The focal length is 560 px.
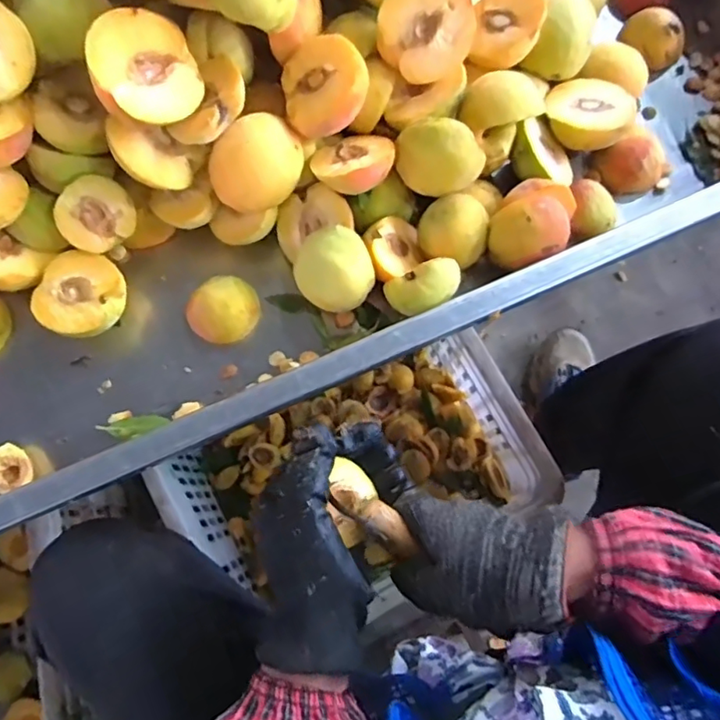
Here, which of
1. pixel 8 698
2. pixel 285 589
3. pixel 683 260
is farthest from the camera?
pixel 683 260

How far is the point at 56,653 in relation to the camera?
36.7cm

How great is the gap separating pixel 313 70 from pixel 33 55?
0.185m

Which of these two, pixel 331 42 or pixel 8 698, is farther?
pixel 8 698

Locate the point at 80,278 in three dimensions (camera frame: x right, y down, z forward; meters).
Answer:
(-0.212, -0.062, 0.425)

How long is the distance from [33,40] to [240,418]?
11.33 inches

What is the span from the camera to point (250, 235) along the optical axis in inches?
17.38

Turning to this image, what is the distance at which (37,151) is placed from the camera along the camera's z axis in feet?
1.344

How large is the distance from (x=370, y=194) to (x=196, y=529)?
37.0 cm

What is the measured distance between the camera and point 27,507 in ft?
1.233

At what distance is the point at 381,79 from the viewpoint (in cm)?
41.6

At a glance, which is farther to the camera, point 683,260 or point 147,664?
point 683,260

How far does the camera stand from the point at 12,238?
440 mm

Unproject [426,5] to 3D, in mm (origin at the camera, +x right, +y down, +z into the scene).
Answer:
(46, -249, 400)

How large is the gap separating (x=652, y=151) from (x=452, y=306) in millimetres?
235

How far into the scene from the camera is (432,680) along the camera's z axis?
395 millimetres

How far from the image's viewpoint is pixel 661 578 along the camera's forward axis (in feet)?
0.932

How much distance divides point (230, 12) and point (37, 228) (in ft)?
0.716

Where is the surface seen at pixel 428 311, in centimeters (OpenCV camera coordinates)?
(4.9, -3.5, 40.7)

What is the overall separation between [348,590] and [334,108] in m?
0.319

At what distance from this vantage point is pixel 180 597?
38.7 centimetres

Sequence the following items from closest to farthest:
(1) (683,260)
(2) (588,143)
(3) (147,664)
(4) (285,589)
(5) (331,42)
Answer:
(4) (285,589) → (3) (147,664) → (5) (331,42) → (2) (588,143) → (1) (683,260)

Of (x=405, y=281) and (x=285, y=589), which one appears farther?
(x=405, y=281)
